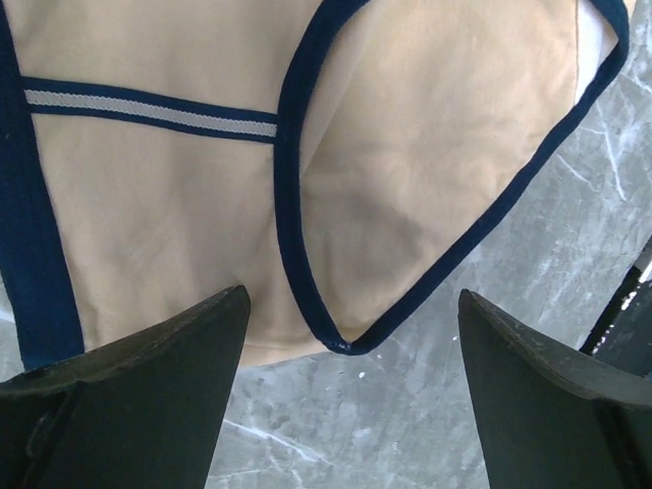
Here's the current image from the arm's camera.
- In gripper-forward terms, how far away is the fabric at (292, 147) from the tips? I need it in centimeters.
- ~2.7 centimeters
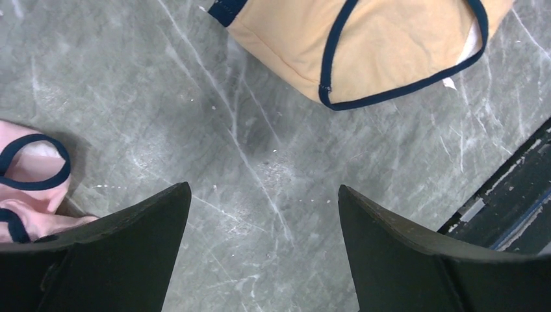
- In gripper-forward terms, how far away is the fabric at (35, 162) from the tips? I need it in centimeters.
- ~3.1 centimeters
